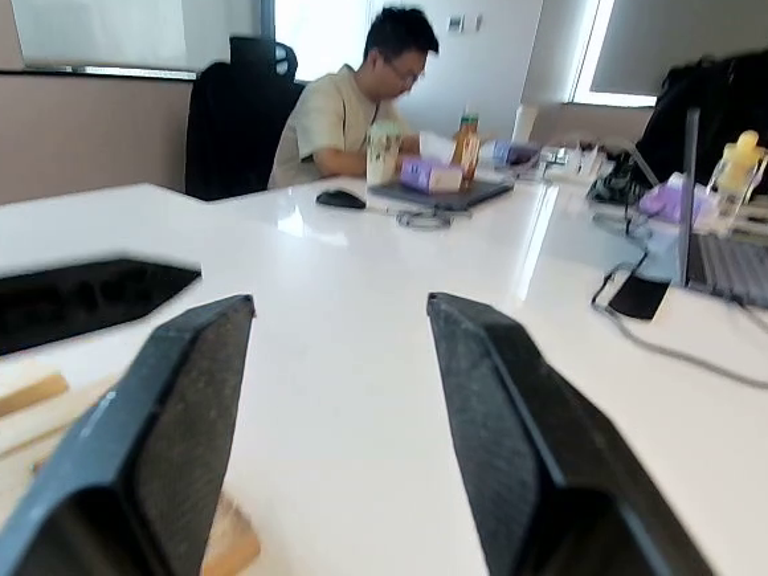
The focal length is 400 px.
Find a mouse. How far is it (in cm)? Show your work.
Position in the image: (343, 199)
Edges: (318, 195), (364, 202)
Size in the image = √((364 − 318)² + (202 − 195)²) = 47 px
Actual size ≈ 9.7 cm
Distance = focal length × actual size / size in the image = 400 × 9.7 / 47 = 82.6 cm
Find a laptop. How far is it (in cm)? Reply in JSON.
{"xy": [738, 270], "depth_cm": 60.3}
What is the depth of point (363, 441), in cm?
29.6
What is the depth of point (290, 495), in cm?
25.4
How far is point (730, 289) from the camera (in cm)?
54.2
